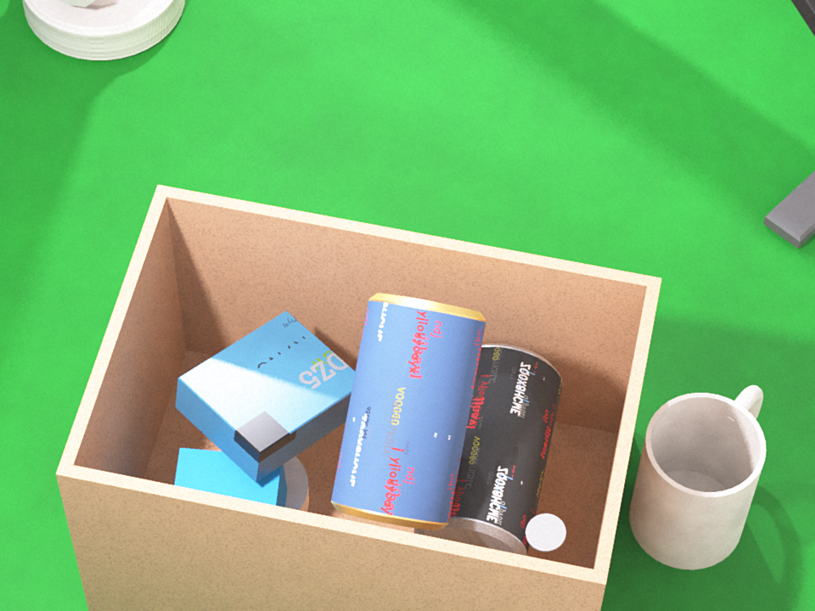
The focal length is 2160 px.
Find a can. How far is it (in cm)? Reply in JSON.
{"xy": [408, 412], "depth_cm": 115.9}
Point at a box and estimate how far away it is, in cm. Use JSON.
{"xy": [267, 395], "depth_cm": 125.7}
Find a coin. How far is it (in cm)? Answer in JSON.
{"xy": [546, 533], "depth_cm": 121.6}
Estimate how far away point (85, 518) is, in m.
1.197
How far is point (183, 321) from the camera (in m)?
1.375
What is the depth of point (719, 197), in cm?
148.5
